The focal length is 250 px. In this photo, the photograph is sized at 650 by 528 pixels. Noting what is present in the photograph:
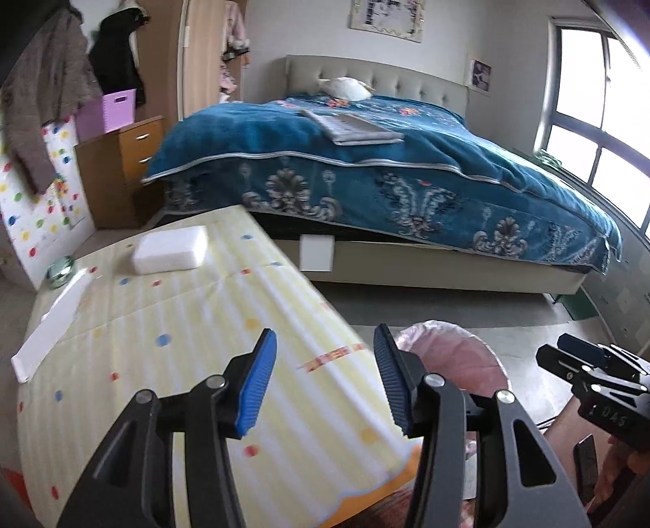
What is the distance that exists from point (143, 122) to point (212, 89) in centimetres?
71.2

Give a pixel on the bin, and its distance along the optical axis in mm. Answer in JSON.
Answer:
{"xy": [467, 353], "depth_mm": 445}

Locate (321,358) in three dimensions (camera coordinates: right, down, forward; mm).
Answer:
(-2, 77, 222)

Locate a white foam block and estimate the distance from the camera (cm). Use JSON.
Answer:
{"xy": [171, 248], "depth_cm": 28.4}

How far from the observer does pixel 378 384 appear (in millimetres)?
209

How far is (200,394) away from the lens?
65 mm

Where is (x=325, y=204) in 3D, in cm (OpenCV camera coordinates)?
(0.3, -15.6, 54.4)

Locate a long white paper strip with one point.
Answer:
(53, 321)

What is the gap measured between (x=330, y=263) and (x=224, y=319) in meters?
0.432

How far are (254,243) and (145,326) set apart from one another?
197 mm

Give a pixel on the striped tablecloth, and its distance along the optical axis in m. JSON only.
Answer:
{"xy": [183, 317], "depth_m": 0.238}

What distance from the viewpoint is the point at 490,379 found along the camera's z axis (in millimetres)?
386

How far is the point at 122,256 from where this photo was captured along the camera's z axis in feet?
1.005

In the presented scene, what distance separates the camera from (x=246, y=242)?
1.178ft

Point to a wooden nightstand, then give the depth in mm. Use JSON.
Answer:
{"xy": [122, 179], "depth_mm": 923}

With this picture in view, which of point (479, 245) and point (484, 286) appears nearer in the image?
point (479, 245)

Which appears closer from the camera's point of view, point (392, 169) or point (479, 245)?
point (392, 169)

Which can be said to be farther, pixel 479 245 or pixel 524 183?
pixel 479 245

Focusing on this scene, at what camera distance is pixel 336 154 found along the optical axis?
448 mm

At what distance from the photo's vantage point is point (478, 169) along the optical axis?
0.464 metres

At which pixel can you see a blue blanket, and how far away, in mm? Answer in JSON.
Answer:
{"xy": [406, 183], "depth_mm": 500}

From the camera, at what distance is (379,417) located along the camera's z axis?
179 mm

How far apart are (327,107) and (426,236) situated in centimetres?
149.4
